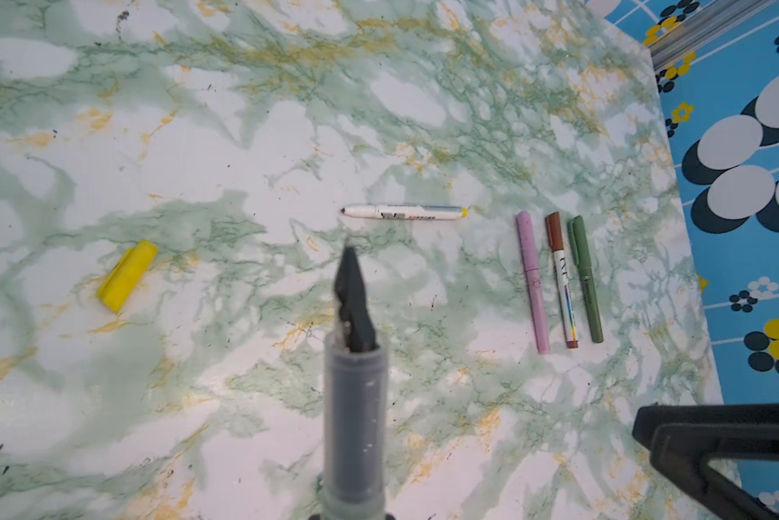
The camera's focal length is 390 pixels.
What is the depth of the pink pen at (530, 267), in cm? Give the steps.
Physical size ~ 13.5 cm
Opposite edges: (522, 212), (544, 353)
Size in the image = sqrt((544 - 522)**2 + (353 - 212)**2) = 143 px
Distance = focal length * physical size / size in the image = 390 * 13.5 / 143 = 36.8 cm
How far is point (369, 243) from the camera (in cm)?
30.8
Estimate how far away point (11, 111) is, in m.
0.208
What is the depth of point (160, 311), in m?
0.228
